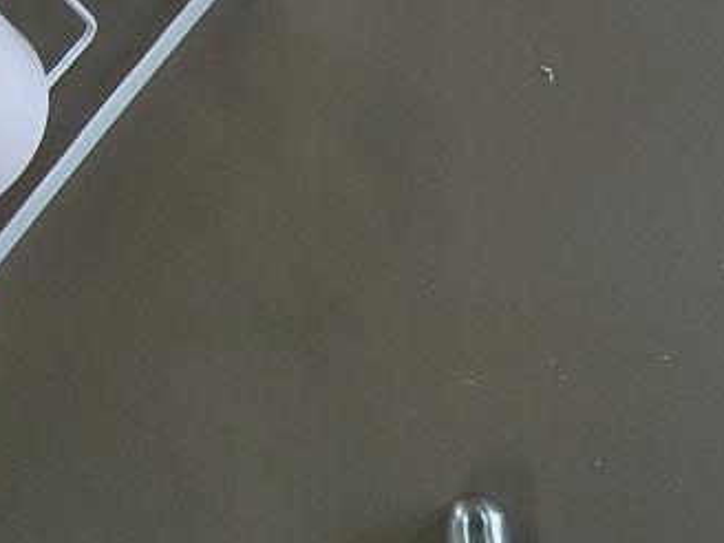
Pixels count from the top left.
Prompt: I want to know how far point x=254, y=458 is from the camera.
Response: About 38.4 centimetres

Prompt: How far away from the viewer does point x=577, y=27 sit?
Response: About 39.8 centimetres

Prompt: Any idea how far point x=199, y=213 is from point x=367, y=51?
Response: About 9.0 centimetres

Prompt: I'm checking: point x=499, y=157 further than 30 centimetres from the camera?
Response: Yes

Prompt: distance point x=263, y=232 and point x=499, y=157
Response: About 9.5 centimetres

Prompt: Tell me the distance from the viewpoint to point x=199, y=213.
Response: About 39.5 centimetres

